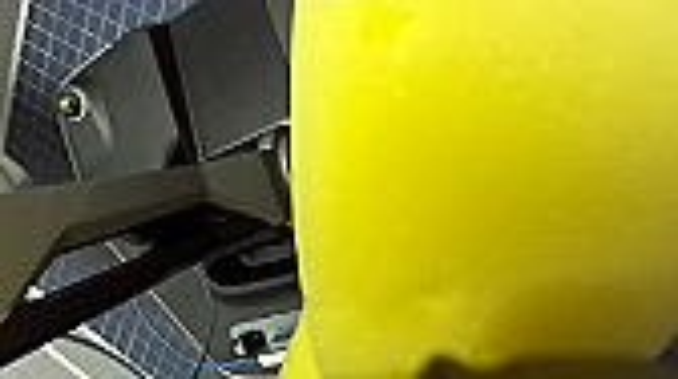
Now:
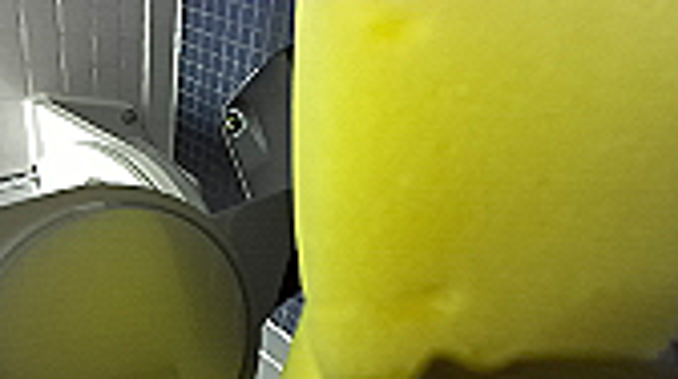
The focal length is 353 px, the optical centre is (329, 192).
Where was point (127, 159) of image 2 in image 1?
out of view
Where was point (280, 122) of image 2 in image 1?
[132, 112]
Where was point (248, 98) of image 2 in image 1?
[95, 78]
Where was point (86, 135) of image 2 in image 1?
out of view
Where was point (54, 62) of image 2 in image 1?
out of view
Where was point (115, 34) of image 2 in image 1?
out of view
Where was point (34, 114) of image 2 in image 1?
out of view
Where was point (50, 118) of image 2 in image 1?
out of view
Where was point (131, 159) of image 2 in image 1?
out of view
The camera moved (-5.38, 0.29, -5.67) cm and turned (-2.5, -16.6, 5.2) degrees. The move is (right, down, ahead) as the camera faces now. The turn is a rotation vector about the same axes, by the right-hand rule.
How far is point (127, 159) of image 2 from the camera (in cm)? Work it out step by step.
Match in image 1: out of view, so can't triangulate
Depth ≈ 75.7 cm
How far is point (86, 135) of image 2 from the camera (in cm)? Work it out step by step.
Match in image 1: out of view, so can't triangulate
Depth ≈ 80.3 cm
